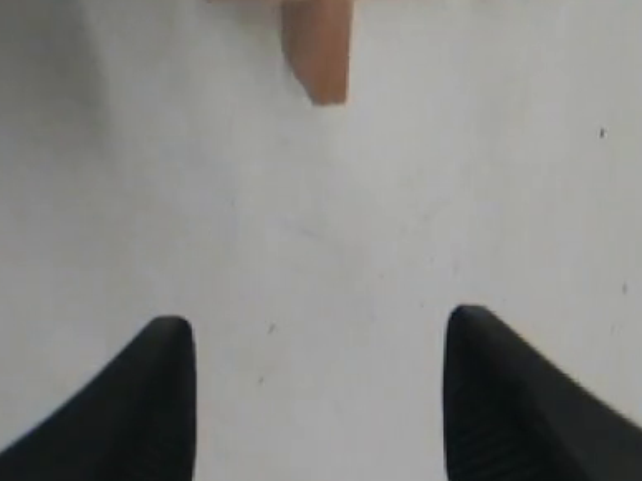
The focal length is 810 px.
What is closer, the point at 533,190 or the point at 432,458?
the point at 533,190

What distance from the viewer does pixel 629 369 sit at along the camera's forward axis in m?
0.245

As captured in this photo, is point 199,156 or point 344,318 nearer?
point 199,156

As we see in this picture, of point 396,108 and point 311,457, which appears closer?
point 396,108

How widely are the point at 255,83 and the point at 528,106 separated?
6.4cm

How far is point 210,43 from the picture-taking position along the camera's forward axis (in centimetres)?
16.2

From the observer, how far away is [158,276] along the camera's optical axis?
0.620ft

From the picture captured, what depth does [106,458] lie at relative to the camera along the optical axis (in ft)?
0.257

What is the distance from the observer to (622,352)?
0.241m

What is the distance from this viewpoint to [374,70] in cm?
17.4

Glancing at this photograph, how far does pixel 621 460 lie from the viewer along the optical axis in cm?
7.8

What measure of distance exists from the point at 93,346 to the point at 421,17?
10.7cm

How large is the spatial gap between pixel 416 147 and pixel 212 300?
60mm

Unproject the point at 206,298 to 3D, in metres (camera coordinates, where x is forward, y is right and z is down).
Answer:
(0.195, -0.028, 0.014)

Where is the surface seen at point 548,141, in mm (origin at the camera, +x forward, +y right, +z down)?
(194, 54, -24)

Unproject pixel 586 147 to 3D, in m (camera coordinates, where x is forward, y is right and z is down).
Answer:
(0.198, 0.064, -0.022)

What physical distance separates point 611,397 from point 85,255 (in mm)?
161

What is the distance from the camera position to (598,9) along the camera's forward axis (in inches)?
7.03

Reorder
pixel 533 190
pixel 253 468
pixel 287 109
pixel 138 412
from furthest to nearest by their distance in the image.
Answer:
1. pixel 253 468
2. pixel 533 190
3. pixel 287 109
4. pixel 138 412

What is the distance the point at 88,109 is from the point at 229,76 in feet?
0.097

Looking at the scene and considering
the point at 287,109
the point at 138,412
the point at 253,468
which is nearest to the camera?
the point at 138,412

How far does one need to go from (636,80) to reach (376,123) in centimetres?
6.2

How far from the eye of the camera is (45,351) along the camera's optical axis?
0.633 feet
